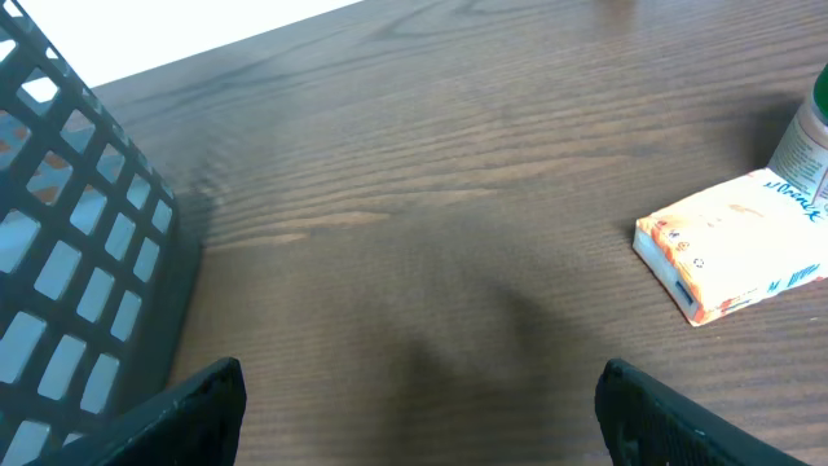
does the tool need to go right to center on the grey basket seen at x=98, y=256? no
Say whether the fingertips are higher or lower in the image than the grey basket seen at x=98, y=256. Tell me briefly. The fingertips are lower in the image.
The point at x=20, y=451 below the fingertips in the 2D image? Yes.
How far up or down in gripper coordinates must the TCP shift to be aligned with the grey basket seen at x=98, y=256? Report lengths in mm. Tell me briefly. The gripper should go 30mm down.
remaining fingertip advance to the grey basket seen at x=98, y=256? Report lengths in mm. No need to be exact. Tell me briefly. 112mm.
